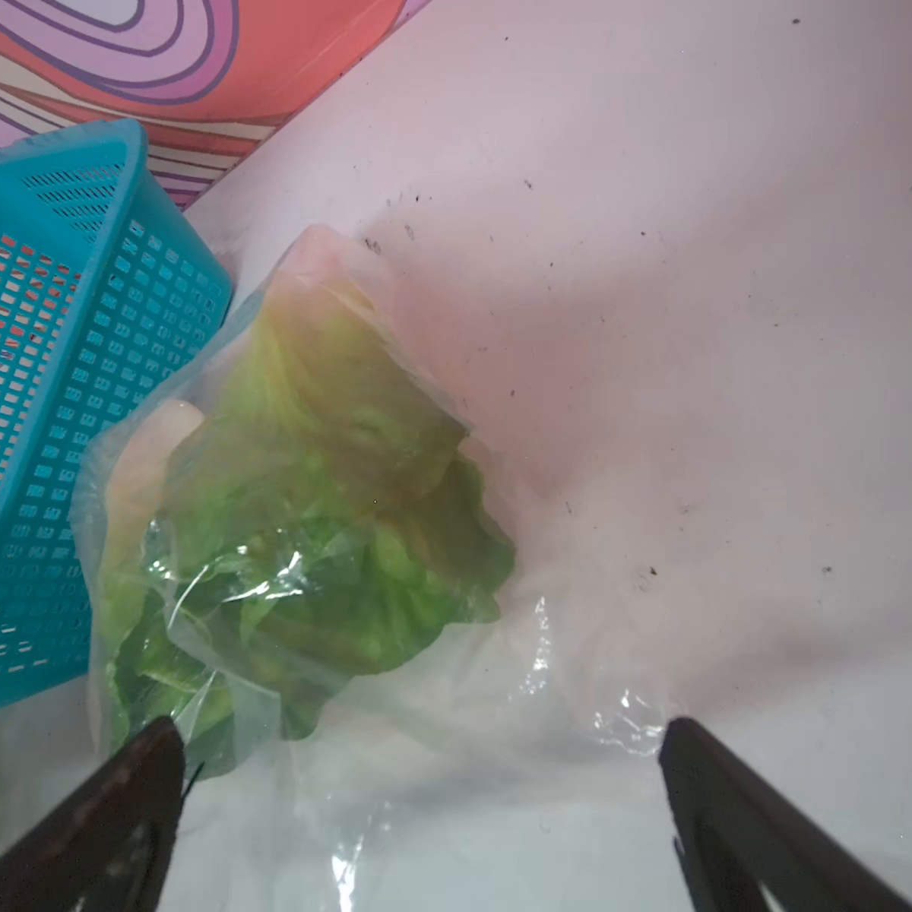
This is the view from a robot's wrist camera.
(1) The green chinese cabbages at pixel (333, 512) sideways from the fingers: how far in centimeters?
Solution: left: 3.1 centimeters
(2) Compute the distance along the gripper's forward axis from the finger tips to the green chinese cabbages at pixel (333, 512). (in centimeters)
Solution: 8.2 centimeters
